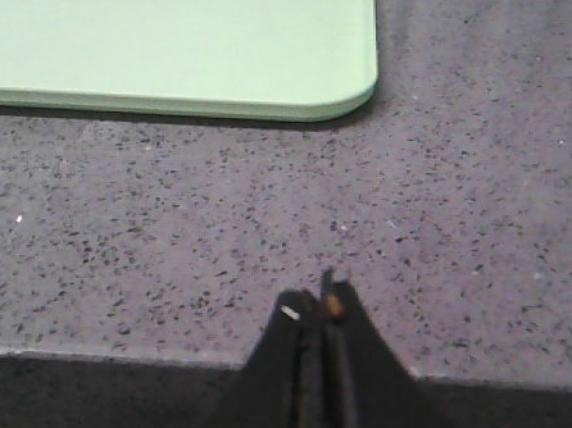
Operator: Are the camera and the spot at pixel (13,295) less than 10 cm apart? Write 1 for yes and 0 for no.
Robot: 0
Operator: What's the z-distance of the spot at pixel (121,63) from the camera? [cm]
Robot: 32.4
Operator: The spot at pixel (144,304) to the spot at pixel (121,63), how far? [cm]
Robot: 16.9
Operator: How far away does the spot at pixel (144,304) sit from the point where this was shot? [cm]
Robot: 19.7
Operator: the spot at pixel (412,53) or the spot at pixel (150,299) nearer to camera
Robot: spot at pixel (150,299)
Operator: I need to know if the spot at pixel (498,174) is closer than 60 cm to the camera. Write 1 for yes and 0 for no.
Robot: 1
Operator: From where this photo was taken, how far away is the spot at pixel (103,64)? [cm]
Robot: 32.1
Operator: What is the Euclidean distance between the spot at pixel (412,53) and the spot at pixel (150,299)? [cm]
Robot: 21.7
